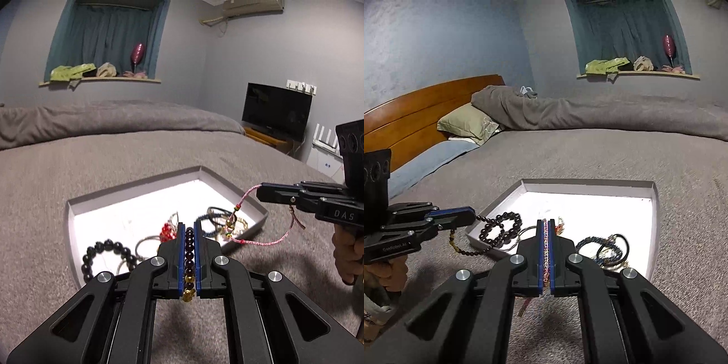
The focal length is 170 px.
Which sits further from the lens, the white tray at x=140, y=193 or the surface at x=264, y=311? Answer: The white tray at x=140, y=193 is deeper.
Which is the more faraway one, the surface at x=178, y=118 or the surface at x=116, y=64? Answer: The surface at x=116, y=64 is deeper.
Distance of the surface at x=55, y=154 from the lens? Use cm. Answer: The camera is 47.2 centimetres from the surface at x=55, y=154.
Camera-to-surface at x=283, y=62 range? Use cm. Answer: Maybe 126.1 centimetres.
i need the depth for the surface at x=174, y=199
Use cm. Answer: The camera is 33.3 centimetres from the surface at x=174, y=199.
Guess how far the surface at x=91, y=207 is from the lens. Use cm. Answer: I'd estimate 27.5 centimetres.
